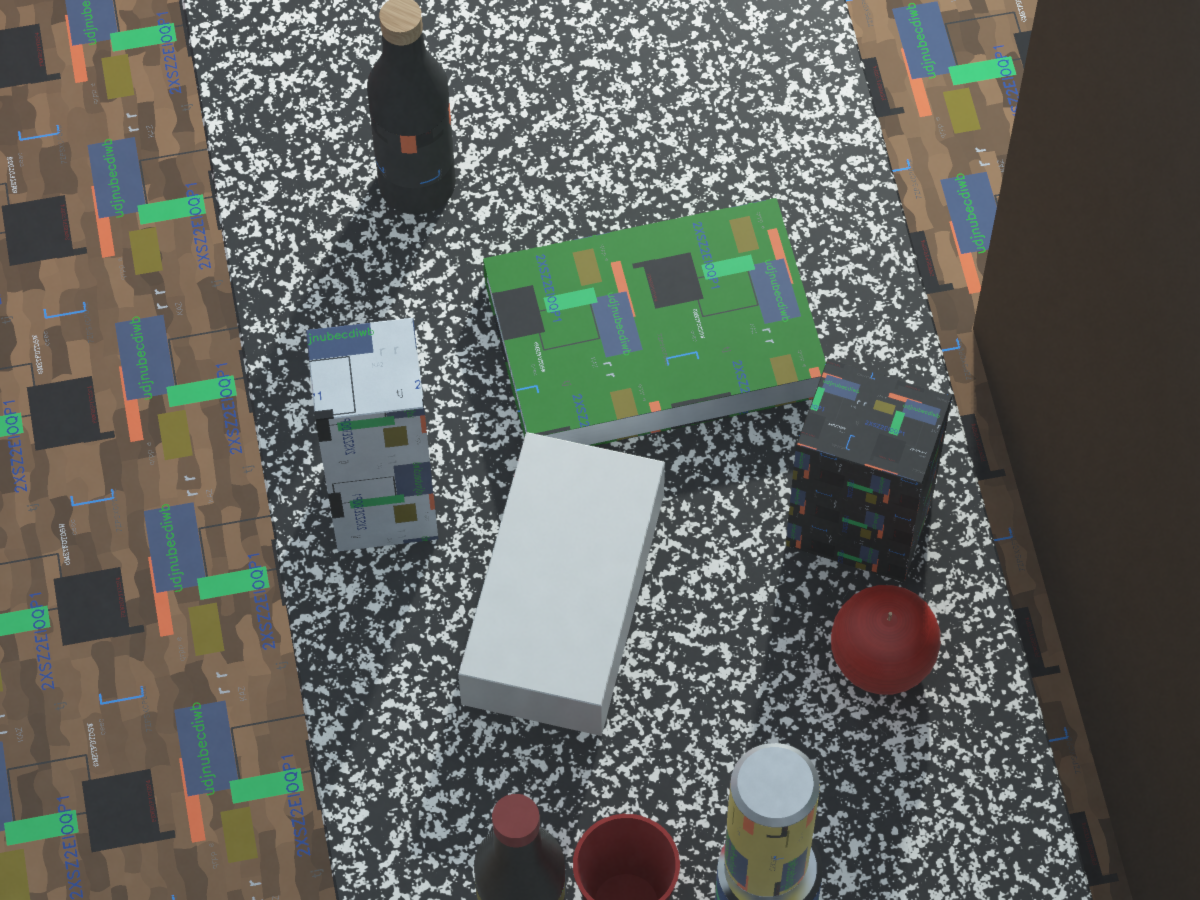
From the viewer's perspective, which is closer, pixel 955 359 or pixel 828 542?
pixel 828 542

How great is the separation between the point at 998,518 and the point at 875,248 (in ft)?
3.00

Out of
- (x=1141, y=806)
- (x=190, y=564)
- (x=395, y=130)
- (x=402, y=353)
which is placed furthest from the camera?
(x=190, y=564)

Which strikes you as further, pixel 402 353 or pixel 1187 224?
pixel 1187 224

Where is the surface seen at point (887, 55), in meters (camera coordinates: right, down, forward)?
(0.313, -0.430, 3.740)

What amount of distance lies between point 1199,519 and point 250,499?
1099 mm

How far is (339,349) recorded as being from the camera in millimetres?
2349

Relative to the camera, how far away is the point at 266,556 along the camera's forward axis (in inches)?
136.85

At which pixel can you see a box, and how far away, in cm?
[866, 469], 236.4 cm

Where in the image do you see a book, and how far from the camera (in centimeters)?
(655, 326), 255.8 centimeters

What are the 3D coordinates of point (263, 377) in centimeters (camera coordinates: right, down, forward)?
(-25.3, -5.4, 258.0)

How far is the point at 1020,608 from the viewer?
11.311ft

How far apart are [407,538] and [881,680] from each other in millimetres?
365

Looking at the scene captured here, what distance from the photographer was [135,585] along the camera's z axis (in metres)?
3.46

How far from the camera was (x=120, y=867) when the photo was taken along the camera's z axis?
3.33 metres

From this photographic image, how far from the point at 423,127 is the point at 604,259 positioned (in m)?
0.17

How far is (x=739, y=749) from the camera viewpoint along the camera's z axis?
2.45 meters

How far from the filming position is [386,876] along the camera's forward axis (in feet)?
7.89

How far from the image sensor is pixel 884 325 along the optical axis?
2.60 meters
